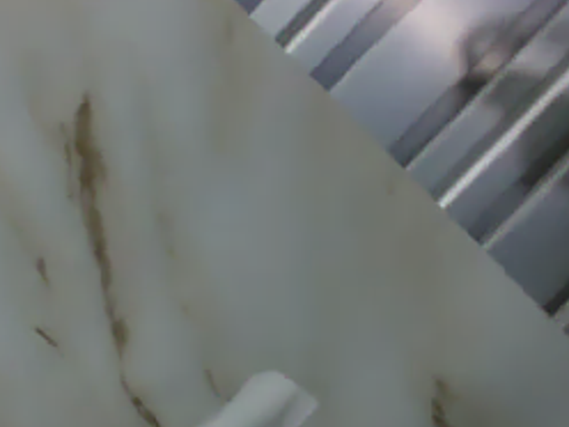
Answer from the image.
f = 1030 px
Give the depth of the surface at (122, 331) relative to the camera.
[A] 614 millimetres [B] 1020 millimetres [C] 370 millimetres
Answer:
C
Give the depth of the surface at (343, 120) relative to the camera.
[A] 376 millimetres [B] 170 millimetres [C] 560 millimetres [D] 253 millimetres
Answer:
A
Give the depth of the surface at (8, 352) relative to the camera.
[A] 364 millimetres [B] 229 millimetres [C] 922 millimetres [D] 580 millimetres
Answer:
A
Give the depth of the surface at (205, 210) relative to the camera.
[A] 372 millimetres [B] 177 millimetres [C] 40 millimetres [D] 84 millimetres
Answer:
A
Give the depth of the surface at (258, 214) relative to the camera.
[A] 209 millimetres [B] 374 millimetres [C] 117 millimetres [D] 66 millimetres
Answer:
B
Give the depth of the surface at (297, 5) relative to the camera.
[A] 621 millimetres [B] 1028 millimetres [C] 1699 millimetres [D] 376 millimetres
Answer:
D
What's the range from the camera to the surface at (326, 352)?
[A] 229 millimetres [B] 139 millimetres [C] 379 millimetres
Answer:
C
